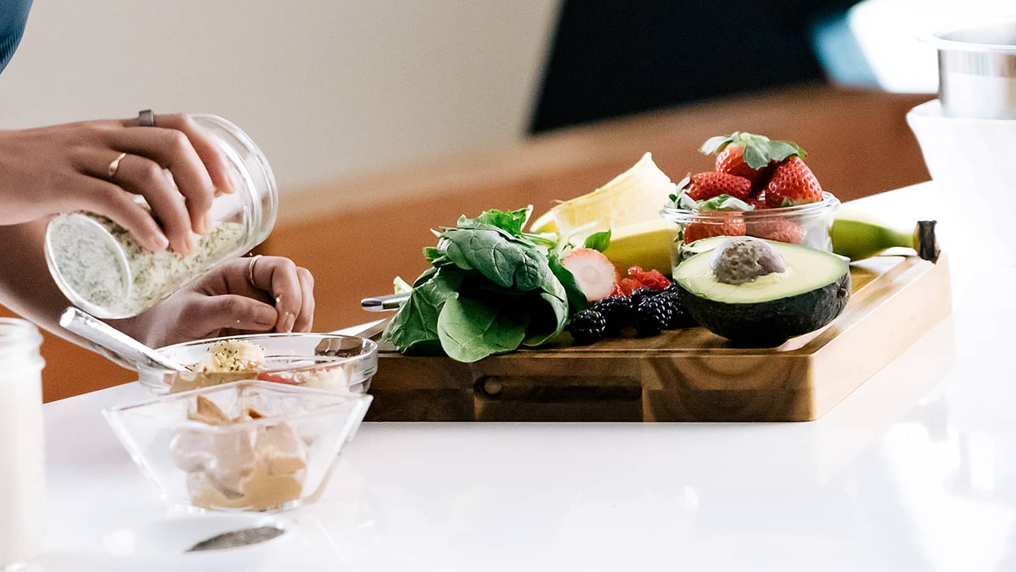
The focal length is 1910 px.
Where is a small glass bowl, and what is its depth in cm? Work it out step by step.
Pixel: (239, 448)
Endpoints: (127, 450), (353, 434)
Size in the image = sqrt((353 - 127)^2 + (450 - 434)^2) = 227 px
Actual size ≈ 10.7 cm
Depth = focal length * actual size / size in the image = 1910 * 10.7 / 227 = 90.0 cm
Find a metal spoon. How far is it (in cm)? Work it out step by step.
Pixel: (116, 343)
Endpoints: (60, 316), (185, 370)
Size in the image = sqrt((185 - 60)^2 + (370 - 316)^2) = 136 px
Actual size ≈ 7.3 cm
Depth = focal length * actual size / size in the image = 1910 * 7.3 / 136 = 102.5 cm
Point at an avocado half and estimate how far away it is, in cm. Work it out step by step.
Pixel: (767, 297)
Endpoints: (685, 301), (850, 290)
Size in the image = sqrt((850 - 685)^2 + (301 - 290)^2) = 165 px
Actual size ≈ 9.1 cm
Depth = focal length * actual size / size in the image = 1910 * 9.1 / 165 = 105.3 cm
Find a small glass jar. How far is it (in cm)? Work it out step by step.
Pixel: (158, 274)
Endpoints: (60, 290), (275, 180)
Size in the image = sqrt((275 - 60)^2 + (290 - 180)^2) = 242 px
Actual size ≈ 12.1 cm
Depth = focal length * actual size / size in the image = 1910 * 12.1 / 242 = 95.5 cm
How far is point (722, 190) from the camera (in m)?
1.173
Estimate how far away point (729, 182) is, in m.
1.174
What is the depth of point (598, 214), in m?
1.304
